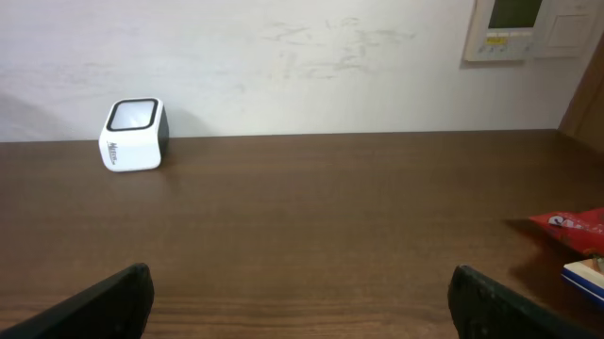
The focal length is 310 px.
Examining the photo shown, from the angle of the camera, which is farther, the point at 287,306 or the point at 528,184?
the point at 528,184

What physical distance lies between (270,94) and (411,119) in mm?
287

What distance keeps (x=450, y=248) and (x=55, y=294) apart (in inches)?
16.12

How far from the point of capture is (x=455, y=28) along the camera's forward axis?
21.19 inches

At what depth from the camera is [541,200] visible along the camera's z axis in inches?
16.39

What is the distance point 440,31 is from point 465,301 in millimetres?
571

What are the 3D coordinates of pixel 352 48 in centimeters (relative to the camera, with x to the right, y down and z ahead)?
(9.6, -21.7, 55.3)

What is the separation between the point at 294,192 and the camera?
0.441 metres

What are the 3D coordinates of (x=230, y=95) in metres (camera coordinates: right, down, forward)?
(-0.132, -0.141, 0.592)

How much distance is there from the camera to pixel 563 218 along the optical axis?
336 millimetres

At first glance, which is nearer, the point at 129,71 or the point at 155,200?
the point at 155,200

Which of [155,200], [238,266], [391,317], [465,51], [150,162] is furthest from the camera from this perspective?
[465,51]

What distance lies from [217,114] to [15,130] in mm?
415

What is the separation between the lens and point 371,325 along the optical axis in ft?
0.857

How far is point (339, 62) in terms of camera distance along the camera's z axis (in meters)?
0.565

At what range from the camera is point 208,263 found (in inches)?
12.82

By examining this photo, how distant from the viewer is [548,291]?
28.8 cm

